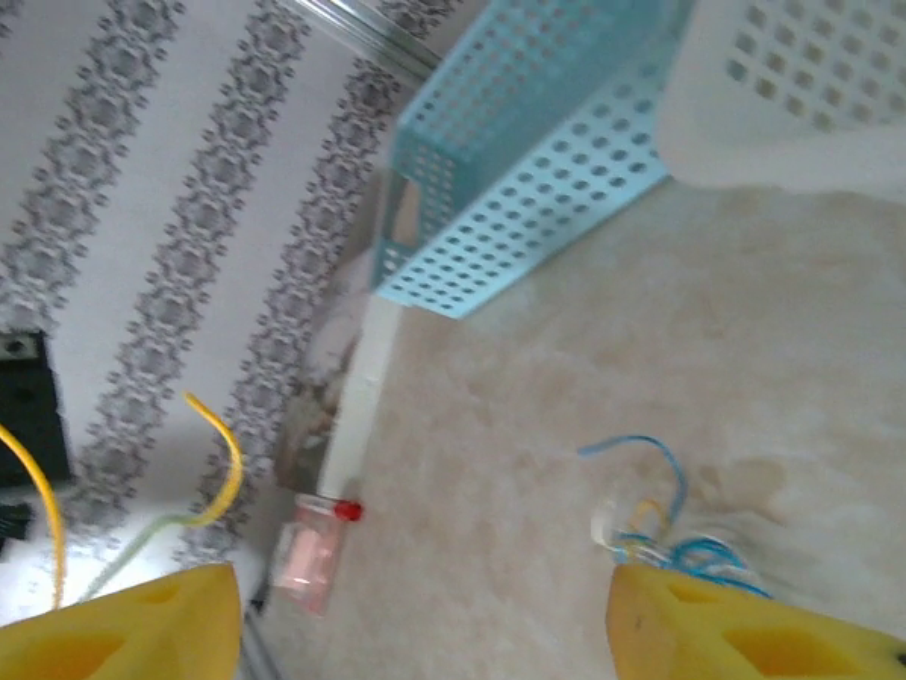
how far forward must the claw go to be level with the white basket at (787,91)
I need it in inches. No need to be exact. 7 in forward.
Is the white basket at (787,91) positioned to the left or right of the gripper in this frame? Easy: right.
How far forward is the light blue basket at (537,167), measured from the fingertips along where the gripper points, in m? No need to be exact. About 0.30 m, forward only.
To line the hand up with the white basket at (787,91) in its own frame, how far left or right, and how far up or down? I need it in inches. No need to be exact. In the tool frame, pointing the fingers straight at the white basket at (787,91) calls for a shift of 5 in to the right and 3 in up.
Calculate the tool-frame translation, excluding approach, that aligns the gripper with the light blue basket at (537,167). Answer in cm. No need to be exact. It's 7 cm to the right and 3 cm up.
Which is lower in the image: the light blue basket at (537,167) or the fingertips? In the image, the fingertips appear lower than the light blue basket at (537,167).
